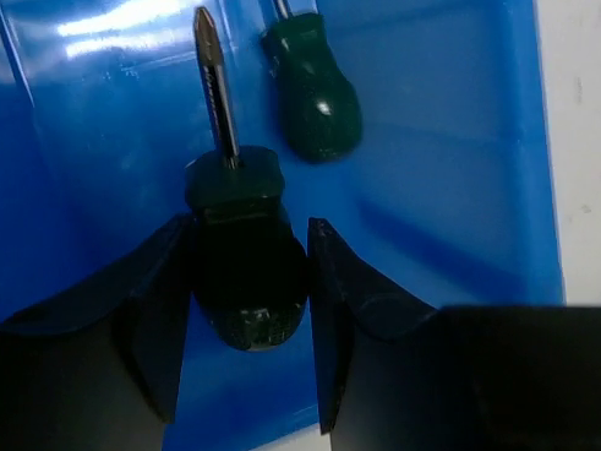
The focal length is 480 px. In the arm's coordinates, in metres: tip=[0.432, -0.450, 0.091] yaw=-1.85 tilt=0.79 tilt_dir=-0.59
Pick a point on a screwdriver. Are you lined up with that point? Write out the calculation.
Screwdriver: pixel (251, 261)
Where the gripper would land if it went straight down: (251, 227)
Offset right in the picture ≈ -0.007 m
Offset up in the picture ≈ -0.002 m
Picture right, in the arm's axes = (cos(yaw), sin(yaw)) = (cos(-1.85), sin(-1.85)) = (-0.276, -0.961)
Picture up, in the arm's axes = (-sin(yaw), cos(yaw)) = (0.961, -0.276)
Move = offset right × picture right + offset up × picture up = -0.007 × (-0.276, -0.961) + (-0.002) × (0.961, -0.276) = (0.000, 0.007) m
Goal = tip + move = (0.432, -0.450) + (0.000, 0.007) = (0.432, -0.443) m
Distance to move = √(0.000² + 0.007²) = 0.007 m
Lined up (within 0.02 m)? 0.007 < 0.02, so yes
